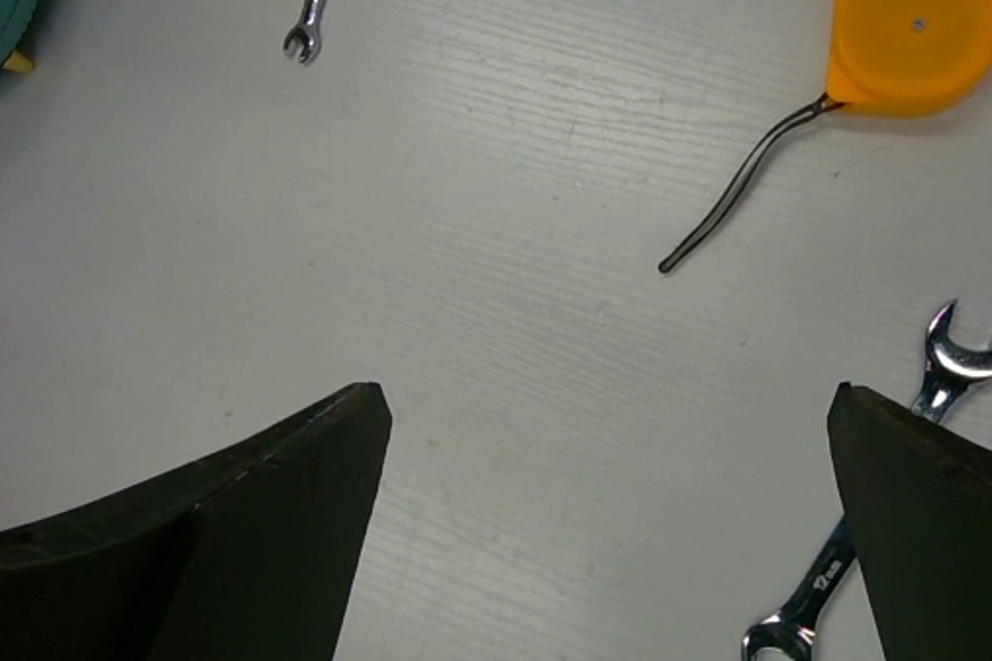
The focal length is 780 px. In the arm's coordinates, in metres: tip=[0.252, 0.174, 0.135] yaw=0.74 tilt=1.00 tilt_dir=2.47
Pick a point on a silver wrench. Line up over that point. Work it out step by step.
Silver wrench: at (963, 355)
Where the gripper would land: (696, 395)
Gap right in the image ~ 0.091 m
Gap up in the image ~ 0.013 m
Image right, in the arm's axes = (cos(yaw), sin(yaw)) = (cos(0.74), sin(0.74)) = (0.738, 0.674)
Image up, in the arm's axes = (-sin(yaw), cos(yaw)) = (-0.674, 0.738)
Move = gap right * image right + gap up * image up = 0.091 * (0.738, 0.674) + 0.013 * (-0.674, 0.738) = (0.058, 0.071) m
Target = tip + move = (0.252, 0.174) + (0.058, 0.071) = (0.310, 0.245) m
Distance to move = sqrt(0.058**2 + 0.071**2) = 0.092 m
Lined up already (within 0.02 m)? 0.092 >= 0.02, so no
